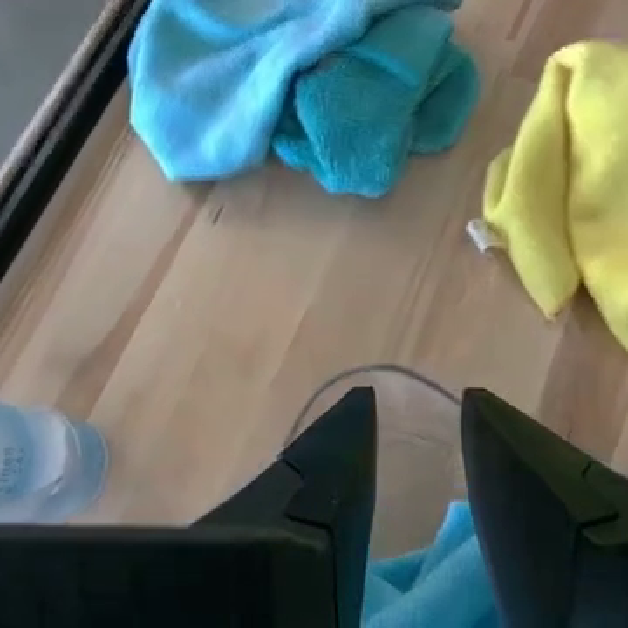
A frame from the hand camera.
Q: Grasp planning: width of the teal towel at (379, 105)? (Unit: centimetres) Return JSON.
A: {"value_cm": 6.6}
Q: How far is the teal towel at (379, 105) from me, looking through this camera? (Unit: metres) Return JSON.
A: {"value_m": 0.292}
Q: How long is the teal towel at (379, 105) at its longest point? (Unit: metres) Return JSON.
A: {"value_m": 0.123}
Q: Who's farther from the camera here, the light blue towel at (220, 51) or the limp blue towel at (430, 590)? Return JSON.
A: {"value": "light blue towel"}
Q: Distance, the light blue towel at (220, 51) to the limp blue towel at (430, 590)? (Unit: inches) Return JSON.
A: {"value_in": 11.8}
